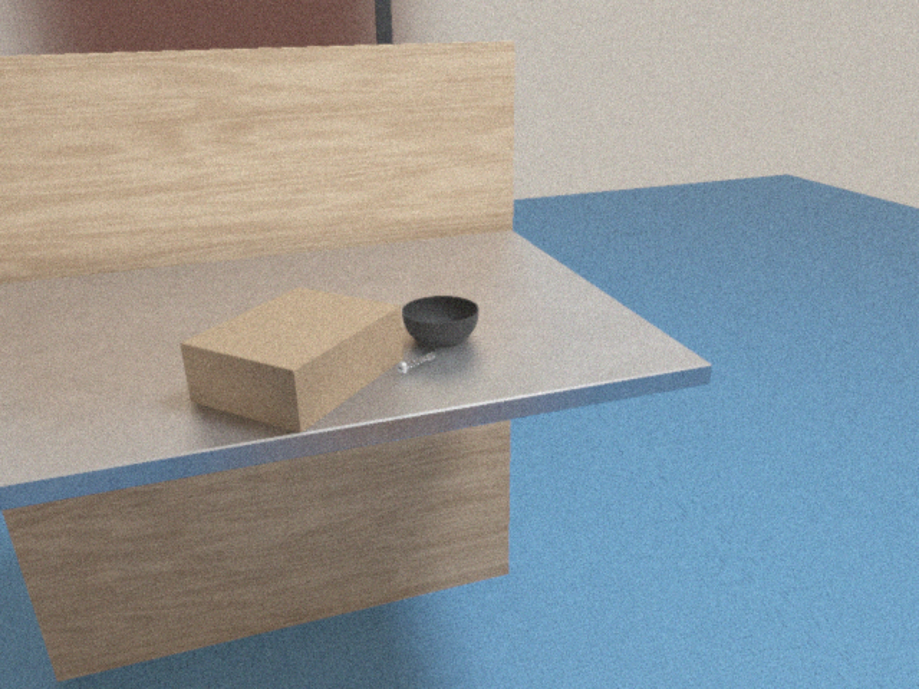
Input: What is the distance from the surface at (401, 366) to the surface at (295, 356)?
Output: 6.4 inches
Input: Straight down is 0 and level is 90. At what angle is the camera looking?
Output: 66 deg
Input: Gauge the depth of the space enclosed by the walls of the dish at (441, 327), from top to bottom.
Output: 1.5 inches
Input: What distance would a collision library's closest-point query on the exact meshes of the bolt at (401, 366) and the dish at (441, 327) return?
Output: 1.1 inches
